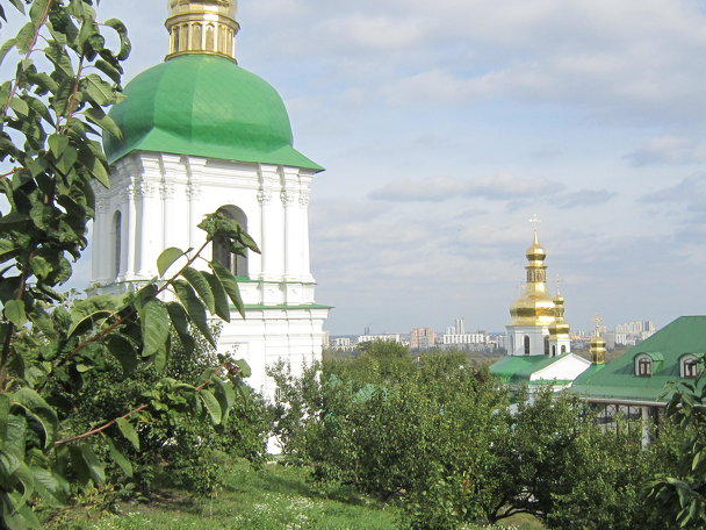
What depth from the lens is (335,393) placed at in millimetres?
24264

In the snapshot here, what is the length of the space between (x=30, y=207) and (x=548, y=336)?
5415 centimetres

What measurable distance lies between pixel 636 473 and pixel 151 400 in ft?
54.1

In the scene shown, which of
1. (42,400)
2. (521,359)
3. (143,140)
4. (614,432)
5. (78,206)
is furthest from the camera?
(521,359)

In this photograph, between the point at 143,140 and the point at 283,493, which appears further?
the point at 143,140

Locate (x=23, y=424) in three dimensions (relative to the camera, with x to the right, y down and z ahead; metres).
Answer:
(-0.85, 0.41, 2.23)

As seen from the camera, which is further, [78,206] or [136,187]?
[136,187]

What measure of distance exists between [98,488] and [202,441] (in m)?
8.04

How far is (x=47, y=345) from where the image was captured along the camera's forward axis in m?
2.97

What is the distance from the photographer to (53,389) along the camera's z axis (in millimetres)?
3355

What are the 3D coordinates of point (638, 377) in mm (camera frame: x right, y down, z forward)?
(13130, 5167, 37477)

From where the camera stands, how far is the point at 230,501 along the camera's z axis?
1610 cm

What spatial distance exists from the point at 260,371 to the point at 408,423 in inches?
348

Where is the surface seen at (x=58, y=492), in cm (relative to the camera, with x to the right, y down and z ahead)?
(-86, 67, 253)

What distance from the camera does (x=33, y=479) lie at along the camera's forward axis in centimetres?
218

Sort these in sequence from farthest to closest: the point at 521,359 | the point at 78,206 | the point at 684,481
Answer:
the point at 521,359 > the point at 684,481 > the point at 78,206

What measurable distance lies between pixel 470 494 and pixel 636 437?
7.16 meters

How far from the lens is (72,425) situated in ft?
35.1

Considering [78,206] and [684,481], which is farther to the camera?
[684,481]

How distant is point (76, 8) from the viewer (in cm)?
277

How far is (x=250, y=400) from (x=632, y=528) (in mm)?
8312

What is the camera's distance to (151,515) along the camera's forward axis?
45.5 ft

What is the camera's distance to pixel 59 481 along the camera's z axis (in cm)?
248
